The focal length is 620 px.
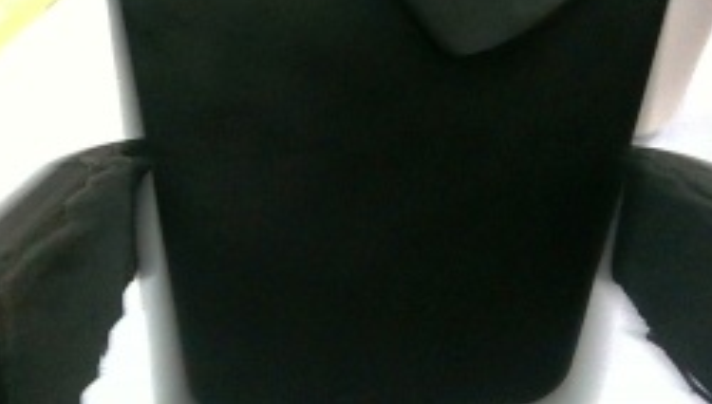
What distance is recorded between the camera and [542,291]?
10.2 cm

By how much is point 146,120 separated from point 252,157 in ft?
0.053

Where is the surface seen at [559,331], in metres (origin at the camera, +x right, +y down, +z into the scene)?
(0.034, 0.021, 0.107)

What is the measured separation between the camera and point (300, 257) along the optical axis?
0.097m

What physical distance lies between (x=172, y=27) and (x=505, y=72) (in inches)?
1.76

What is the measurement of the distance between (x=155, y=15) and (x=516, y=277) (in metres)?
0.067

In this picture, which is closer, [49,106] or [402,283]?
[402,283]

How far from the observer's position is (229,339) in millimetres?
104

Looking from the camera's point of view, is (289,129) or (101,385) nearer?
(289,129)

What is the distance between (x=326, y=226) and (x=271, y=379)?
0.106 ft

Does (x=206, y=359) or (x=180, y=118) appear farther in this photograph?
(x=206, y=359)

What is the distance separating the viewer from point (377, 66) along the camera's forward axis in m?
0.082

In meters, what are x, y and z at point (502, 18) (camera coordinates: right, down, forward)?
(0.016, -0.020, 0.067)

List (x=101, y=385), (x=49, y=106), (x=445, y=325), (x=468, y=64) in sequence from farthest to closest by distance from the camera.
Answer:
1. (x=49, y=106)
2. (x=101, y=385)
3. (x=445, y=325)
4. (x=468, y=64)

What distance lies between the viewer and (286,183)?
90 millimetres

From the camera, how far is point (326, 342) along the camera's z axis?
10.5cm

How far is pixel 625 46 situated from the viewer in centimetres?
8.2

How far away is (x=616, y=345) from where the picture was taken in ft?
0.732

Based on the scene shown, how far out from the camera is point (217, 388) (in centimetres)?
11.0

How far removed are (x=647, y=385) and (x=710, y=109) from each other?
123 mm

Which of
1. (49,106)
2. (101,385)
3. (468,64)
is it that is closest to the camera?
(468,64)

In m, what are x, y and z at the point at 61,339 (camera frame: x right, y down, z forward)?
(-0.033, 0.015, 0.068)

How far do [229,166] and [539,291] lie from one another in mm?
53
